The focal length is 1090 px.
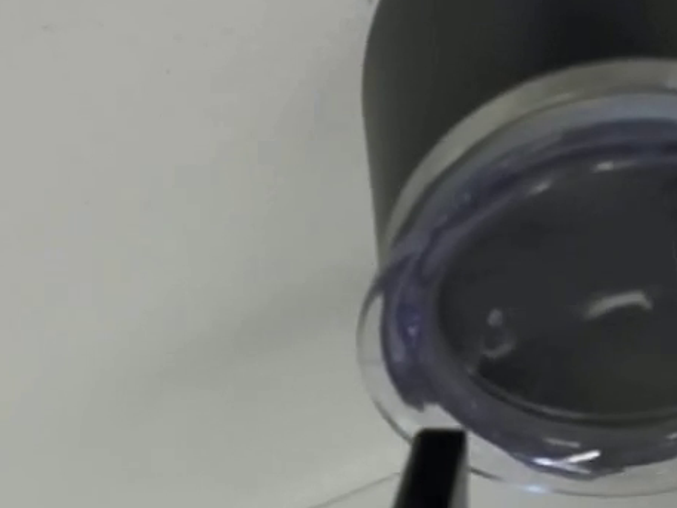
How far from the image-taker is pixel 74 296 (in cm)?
32.5

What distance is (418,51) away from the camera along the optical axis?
19.6 centimetres

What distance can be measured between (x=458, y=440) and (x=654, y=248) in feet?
0.14

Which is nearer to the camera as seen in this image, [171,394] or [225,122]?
[225,122]

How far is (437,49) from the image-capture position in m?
0.19

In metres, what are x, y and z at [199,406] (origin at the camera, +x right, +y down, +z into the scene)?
(-0.042, 0.048, 0.347)

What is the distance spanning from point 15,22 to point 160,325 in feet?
0.30

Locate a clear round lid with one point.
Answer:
(617, 296)

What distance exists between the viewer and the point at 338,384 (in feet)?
1.11

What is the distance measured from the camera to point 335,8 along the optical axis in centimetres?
26.8

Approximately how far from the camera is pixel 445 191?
6.31 inches

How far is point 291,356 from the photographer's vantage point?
333 mm

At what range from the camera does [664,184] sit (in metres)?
0.15

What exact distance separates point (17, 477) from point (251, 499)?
7.3 cm

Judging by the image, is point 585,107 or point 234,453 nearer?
point 585,107

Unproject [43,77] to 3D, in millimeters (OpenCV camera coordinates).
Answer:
(-69, -42, 285)

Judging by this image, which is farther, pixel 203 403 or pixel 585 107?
pixel 203 403

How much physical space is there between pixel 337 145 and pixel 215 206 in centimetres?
3.8
